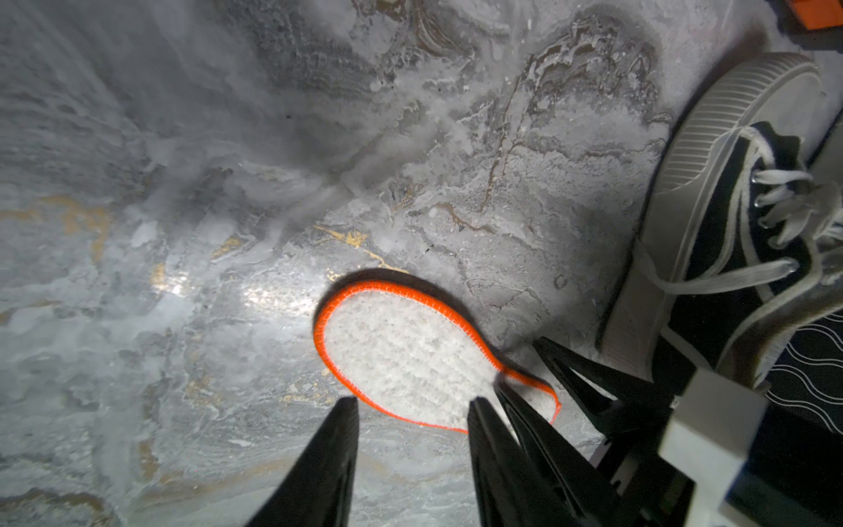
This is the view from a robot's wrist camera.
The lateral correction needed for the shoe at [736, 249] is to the right.
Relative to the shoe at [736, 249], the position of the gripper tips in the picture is lower.
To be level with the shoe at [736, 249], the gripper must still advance 11 centimeters.
